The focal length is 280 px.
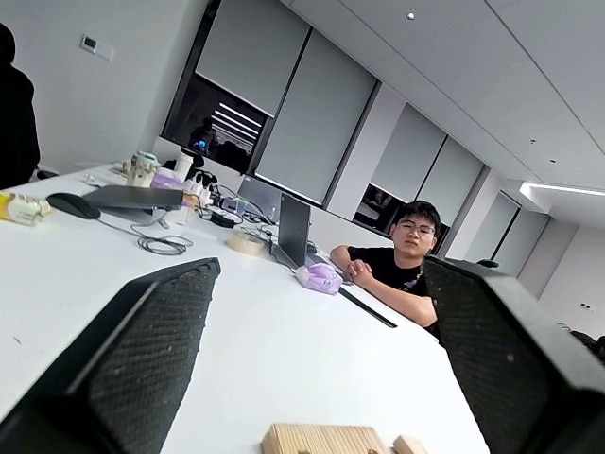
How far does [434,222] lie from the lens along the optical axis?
116.1cm

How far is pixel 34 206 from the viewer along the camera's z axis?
49.2 cm

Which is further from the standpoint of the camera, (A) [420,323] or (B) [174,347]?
(A) [420,323]

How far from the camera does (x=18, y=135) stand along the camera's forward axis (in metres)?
1.132

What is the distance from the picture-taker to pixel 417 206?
1.167 m

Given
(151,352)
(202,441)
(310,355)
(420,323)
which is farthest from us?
(420,323)

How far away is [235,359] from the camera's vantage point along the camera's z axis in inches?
15.48

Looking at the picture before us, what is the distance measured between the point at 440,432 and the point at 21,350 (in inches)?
20.88

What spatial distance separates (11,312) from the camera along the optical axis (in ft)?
0.998

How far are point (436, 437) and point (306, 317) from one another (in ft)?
1.047

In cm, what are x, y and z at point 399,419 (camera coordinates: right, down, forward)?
(12.6, 25.6, 42.4)

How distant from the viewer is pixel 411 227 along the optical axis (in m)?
1.160

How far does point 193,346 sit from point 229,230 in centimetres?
110.9

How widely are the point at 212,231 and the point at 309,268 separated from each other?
404 mm

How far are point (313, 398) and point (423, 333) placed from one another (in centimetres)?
65.9

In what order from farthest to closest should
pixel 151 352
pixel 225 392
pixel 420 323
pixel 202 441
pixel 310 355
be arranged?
pixel 420 323, pixel 310 355, pixel 225 392, pixel 202 441, pixel 151 352

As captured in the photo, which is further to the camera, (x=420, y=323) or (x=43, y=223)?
(x=420, y=323)

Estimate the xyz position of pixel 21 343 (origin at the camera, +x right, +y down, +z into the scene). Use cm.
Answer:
(-28.2, 9.5, 27.4)

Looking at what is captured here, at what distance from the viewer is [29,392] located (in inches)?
1.64

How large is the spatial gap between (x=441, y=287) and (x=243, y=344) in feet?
1.327

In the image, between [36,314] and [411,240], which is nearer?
[36,314]

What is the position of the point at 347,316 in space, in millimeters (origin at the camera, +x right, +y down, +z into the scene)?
(92, 190, 771)

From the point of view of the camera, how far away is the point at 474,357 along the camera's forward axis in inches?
2.74
